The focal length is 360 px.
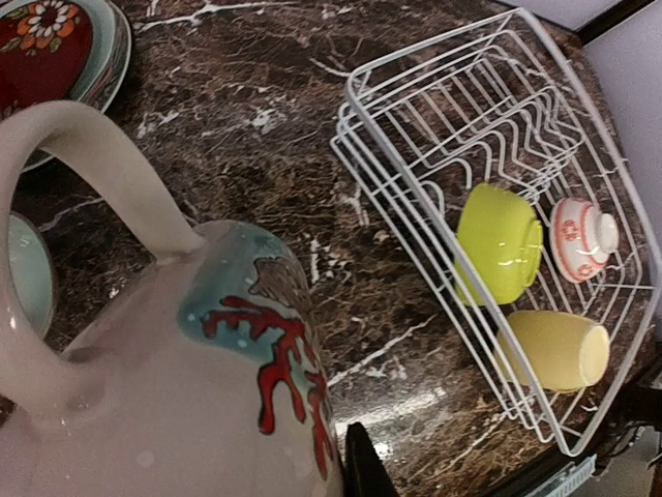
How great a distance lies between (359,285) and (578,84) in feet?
1.16

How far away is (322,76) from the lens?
1.135 feet

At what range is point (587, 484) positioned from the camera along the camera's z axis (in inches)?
15.41

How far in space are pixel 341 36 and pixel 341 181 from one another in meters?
0.18

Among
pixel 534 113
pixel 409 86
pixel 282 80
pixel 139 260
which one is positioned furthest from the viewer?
pixel 534 113

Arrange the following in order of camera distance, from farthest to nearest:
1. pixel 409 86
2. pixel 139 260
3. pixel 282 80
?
pixel 409 86 > pixel 282 80 > pixel 139 260

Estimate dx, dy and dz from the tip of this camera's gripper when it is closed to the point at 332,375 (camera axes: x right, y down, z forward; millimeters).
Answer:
(7, 60, 218)

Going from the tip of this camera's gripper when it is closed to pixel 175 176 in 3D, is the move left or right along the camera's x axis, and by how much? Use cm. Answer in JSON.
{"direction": "left", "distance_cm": 13.3}

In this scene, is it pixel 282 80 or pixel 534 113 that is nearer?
pixel 282 80

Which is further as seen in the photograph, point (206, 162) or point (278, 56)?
point (278, 56)

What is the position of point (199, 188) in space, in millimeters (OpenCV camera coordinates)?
(-109, -54, 299)

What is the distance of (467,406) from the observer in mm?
344

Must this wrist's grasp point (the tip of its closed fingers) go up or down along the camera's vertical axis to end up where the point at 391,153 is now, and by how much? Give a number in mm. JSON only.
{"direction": "up", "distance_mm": 117}

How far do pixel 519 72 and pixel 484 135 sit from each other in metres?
0.17

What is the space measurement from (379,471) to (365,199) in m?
0.29

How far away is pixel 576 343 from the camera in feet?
0.80

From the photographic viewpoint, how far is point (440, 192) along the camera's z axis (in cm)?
36.6

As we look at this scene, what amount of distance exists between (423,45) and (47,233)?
365mm

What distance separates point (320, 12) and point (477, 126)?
23.7 cm

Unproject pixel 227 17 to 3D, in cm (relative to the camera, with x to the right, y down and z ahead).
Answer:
(-10.6, -25.8, 32.6)

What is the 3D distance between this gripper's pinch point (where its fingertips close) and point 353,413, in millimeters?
241

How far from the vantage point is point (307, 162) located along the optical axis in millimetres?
330

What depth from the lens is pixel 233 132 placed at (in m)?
0.31

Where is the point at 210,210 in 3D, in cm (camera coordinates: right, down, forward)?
(-9.8, -3.4, 29.9)

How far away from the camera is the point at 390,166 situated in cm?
35.2

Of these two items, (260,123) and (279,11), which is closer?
(260,123)

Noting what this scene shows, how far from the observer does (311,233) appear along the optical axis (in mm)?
322
